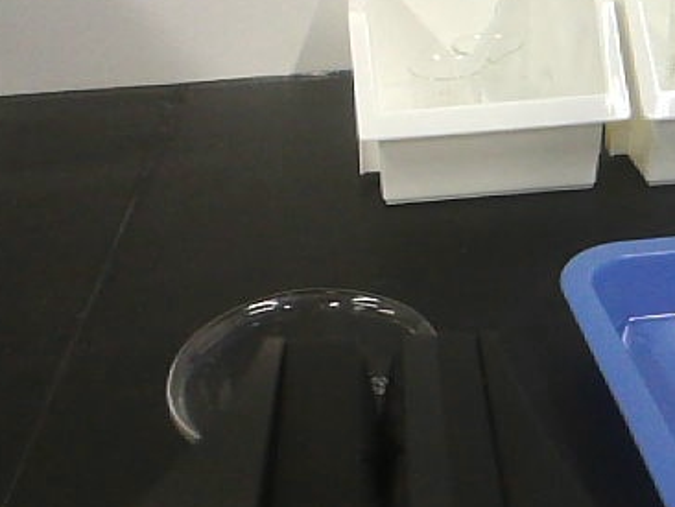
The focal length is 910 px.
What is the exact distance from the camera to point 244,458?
8.9 cm

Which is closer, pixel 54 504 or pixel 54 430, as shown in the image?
pixel 54 504

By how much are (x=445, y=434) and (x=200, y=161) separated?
1.808ft

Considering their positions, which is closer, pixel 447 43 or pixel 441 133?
pixel 441 133

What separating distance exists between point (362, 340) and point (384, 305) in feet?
0.113

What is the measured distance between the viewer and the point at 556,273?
0.460m

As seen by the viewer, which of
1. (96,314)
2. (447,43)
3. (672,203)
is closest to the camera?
(96,314)

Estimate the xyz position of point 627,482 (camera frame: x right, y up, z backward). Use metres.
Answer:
(0.107, -0.084, -0.338)

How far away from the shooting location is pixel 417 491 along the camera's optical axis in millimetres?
84

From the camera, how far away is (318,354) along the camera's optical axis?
0.106 m

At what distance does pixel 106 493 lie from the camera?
1.189ft

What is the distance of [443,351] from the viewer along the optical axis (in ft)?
0.344

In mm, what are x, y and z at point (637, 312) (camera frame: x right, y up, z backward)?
(138, -27, -414)

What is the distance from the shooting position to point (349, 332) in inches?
12.59

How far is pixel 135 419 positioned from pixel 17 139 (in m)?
0.367

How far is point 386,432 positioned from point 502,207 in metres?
0.440

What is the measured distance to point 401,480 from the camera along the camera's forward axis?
0.287 feet

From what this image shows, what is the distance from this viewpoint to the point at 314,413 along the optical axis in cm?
9.7

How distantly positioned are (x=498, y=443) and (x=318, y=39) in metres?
0.703

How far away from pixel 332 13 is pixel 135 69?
0.585 feet

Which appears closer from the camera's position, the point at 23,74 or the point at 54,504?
the point at 54,504

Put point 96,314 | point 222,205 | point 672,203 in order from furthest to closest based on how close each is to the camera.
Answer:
point 222,205
point 672,203
point 96,314

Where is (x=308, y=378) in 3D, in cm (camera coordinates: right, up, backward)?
(-0.3, -1.4, -10.2)
